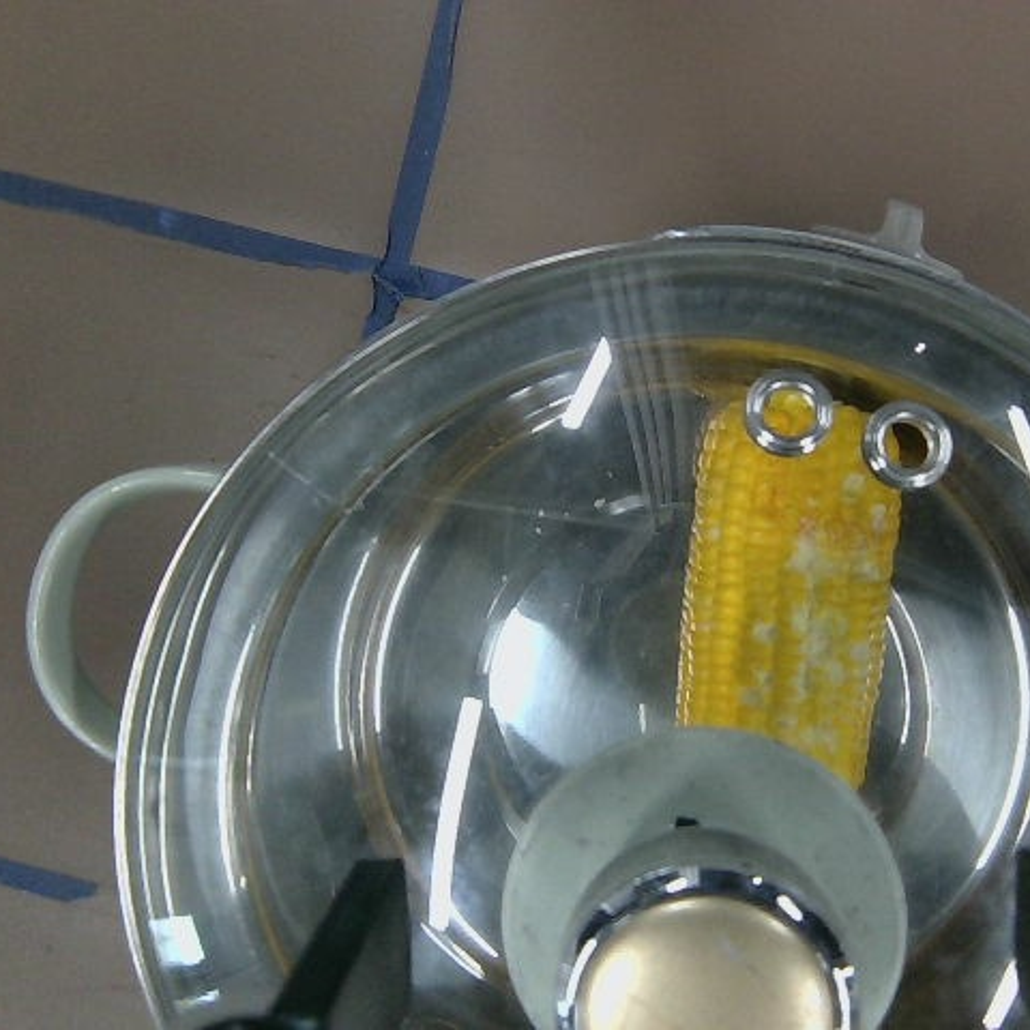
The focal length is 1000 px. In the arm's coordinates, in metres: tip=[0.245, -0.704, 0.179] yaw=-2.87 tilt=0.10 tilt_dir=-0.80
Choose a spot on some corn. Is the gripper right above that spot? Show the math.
Corn: at (795, 535)
Going straight down, the gripper lands at: (704, 874)
Error right in the image: about 0.024 m
Error up in the image: about 0.050 m
Image right, in the arm's axes = (cos(yaw), sin(yaw)) = (cos(-2.87), sin(-2.87)) = (-0.963, -0.268)
Image up, in the arm's axes = (-sin(yaw), cos(yaw)) = (0.268, -0.963)
Move = error right * image right + error up * image up = 0.024 * (-0.963, -0.268) + 0.050 * (0.268, -0.963) = (-0.010, -0.055) m
New position = tip + move = (0.245, -0.704) + (-0.010, -0.055) = (0.235, -0.759) m
Distance to move = sqrt((-0.010)^2 + (-0.055)^2) = 0.056 m
Lined up (within 0.02 m)? 0.056 >= 0.02, so no
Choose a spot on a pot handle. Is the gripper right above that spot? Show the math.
Pot handle: at (80, 707)
Going straight down, the gripper lands at: (704, 874)
Error right in the image: about -0.135 m
Error up in the image: about 0.018 m
Image right, in the arm's axes = (cos(yaw), sin(yaw)) = (cos(-2.87), sin(-2.87)) = (-0.963, -0.268)
Image up, in the arm's axes = (-sin(yaw), cos(yaw)) = (0.268, -0.963)
Move = error right * image right + error up * image up = -0.135 * (-0.963, -0.268) + 0.018 * (0.268, -0.963) = (0.135, 0.019) m
New position = tip + move = (0.245, -0.704) + (0.135, 0.019) = (0.380, -0.685) m
Distance to move = sqrt(0.135^2 + 0.019^2) = 0.136 m
Lined up (within 0.02 m)? 0.136 >= 0.02, so no
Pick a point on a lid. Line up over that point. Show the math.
Lid: at (419, 610)
Going straight down, the gripper lands at: (704, 874)
Error right in the image: about -0.077 m
Error up in the image: about 0.030 m
Image right, in the arm's axes = (cos(yaw), sin(yaw)) = (cos(-2.87), sin(-2.87)) = (-0.963, -0.268)
Image up, in the arm's axes = (-sin(yaw), cos(yaw)) = (0.268, -0.963)
Move = error right * image right + error up * image up = -0.077 * (-0.963, -0.268) + 0.030 * (0.268, -0.963) = (0.082, -0.008) m
New position = tip + move = (0.245, -0.704) + (0.082, -0.008) = (0.327, -0.712) m
Distance to move = sqrt(0.082^2 + (-0.008)^2) = 0.082 m
Already lined up (within 0.02 m)? 0.082 >= 0.02, so no
